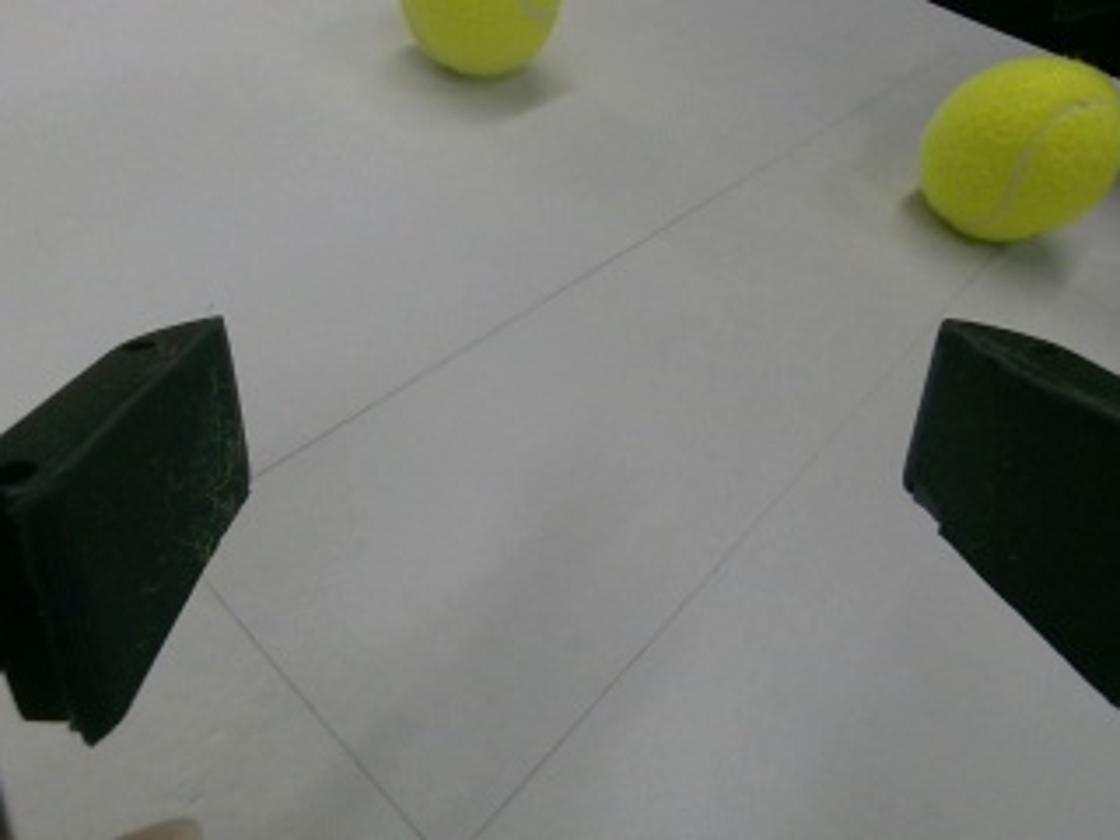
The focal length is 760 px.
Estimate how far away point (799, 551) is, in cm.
19.3
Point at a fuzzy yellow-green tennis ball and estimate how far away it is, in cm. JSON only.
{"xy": [1027, 131], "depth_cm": 26.2}
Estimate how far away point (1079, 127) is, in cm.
25.9
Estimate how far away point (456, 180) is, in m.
0.273
